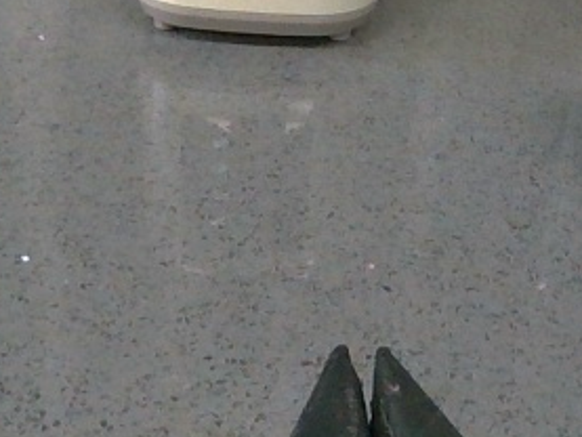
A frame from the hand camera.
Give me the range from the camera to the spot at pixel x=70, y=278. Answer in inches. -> ~12.7 inches
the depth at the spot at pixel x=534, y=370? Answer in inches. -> ~11.8 inches
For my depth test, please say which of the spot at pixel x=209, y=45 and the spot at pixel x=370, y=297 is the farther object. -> the spot at pixel x=209, y=45
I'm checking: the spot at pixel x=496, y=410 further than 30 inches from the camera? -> no
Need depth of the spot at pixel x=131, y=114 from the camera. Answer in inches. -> ~16.8 inches
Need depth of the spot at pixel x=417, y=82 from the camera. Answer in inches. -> ~18.6 inches
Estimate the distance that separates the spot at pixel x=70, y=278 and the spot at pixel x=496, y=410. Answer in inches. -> ~6.5 inches
